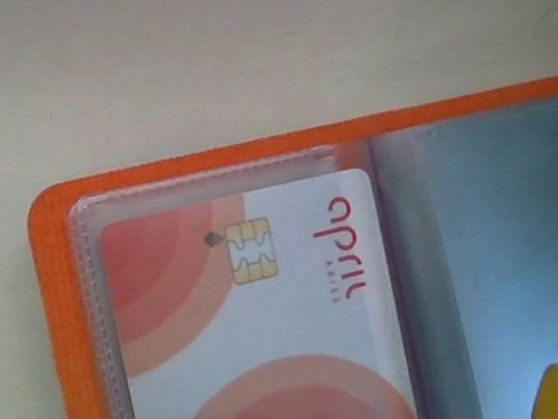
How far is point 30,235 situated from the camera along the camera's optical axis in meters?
0.12

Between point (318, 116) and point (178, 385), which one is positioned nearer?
point (178, 385)

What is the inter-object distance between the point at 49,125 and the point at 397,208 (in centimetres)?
7.5

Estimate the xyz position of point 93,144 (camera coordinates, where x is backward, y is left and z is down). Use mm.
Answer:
(-129, 40, -14)

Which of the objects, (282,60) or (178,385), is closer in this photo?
(178,385)

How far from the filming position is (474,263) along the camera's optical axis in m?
0.13

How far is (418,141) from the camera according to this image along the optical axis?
0.422 ft

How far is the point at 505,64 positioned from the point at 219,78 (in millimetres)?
66

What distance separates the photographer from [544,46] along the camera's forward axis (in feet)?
0.48

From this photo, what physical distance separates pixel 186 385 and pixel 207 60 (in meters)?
0.07

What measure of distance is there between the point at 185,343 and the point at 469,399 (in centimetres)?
5.7

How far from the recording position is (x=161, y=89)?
131 millimetres

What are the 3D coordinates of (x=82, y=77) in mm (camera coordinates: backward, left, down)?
(-128, 42, -28)

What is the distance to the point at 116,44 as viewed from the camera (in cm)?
12.8

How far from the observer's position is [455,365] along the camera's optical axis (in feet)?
0.42

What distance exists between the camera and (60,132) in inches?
5.01
